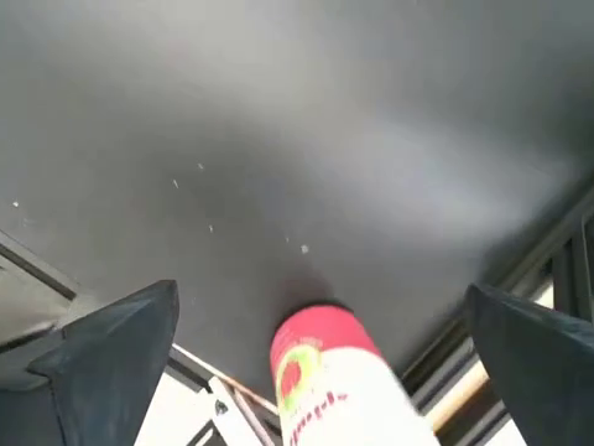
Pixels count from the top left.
[INFO] Euclidean distance to the loose red-pink can near (324, 373) from fingertips: 10.8 centimeters
